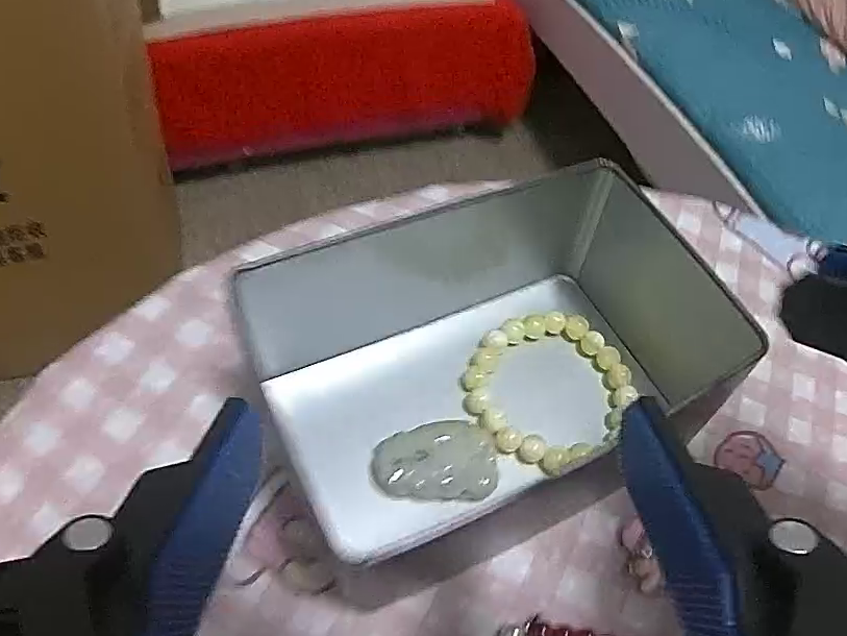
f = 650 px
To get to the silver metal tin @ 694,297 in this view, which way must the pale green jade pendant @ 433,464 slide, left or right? right
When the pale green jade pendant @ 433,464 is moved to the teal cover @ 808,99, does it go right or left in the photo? right
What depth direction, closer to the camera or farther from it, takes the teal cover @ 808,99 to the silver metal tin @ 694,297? closer
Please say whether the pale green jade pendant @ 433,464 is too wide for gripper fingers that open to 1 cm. Yes.
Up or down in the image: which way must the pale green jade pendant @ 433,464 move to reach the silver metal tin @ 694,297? up
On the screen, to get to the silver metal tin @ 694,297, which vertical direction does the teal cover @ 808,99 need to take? down
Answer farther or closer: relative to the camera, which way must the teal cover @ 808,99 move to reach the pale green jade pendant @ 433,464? closer
